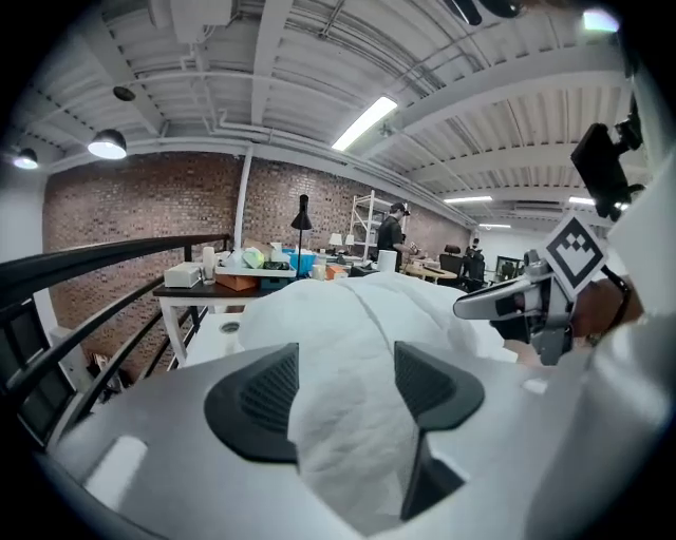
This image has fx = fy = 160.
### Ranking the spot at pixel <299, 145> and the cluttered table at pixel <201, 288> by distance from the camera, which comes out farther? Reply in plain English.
Checking the spot at pixel <299, 145> against the cluttered table at pixel <201, 288>, the farther from the camera turns out to be the spot at pixel <299, 145>.

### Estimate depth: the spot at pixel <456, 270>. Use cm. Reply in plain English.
The spot at pixel <456, 270> has a depth from the camera of 269.9 centimetres.

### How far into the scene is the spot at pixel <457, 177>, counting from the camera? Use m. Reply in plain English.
In camera coordinates, the spot at pixel <457, 177> has a depth of 2.503 metres.

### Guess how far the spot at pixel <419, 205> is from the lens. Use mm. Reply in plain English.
The spot at pixel <419, 205> sits 4138 millimetres from the camera.

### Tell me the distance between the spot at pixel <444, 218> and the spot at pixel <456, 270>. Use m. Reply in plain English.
Going straight from the spot at pixel <444, 218> to the spot at pixel <456, 270> covers 3.042 metres.

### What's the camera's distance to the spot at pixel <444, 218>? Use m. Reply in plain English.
The range from the camera to the spot at pixel <444, 218> is 4.844 metres.

